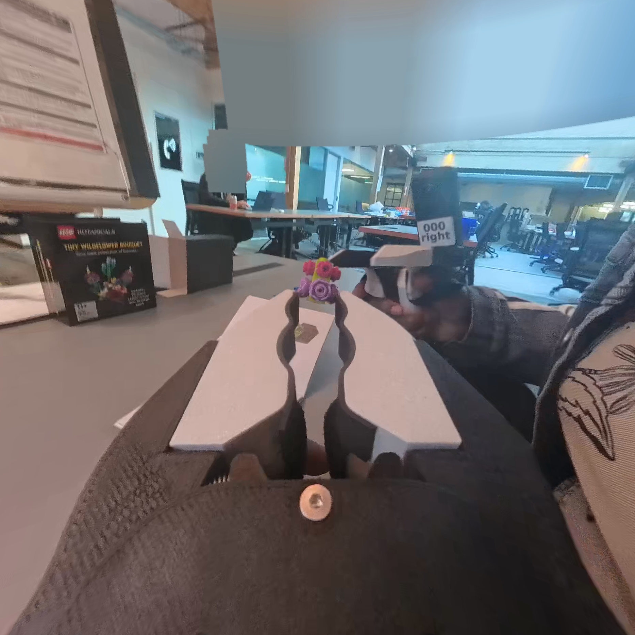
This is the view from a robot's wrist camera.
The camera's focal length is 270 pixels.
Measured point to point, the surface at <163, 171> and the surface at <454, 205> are 573.8 cm apart.
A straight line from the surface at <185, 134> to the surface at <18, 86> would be 570.2 cm long.
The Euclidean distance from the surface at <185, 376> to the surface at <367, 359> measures 5.5 cm.
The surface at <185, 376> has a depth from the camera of 8.2 cm.
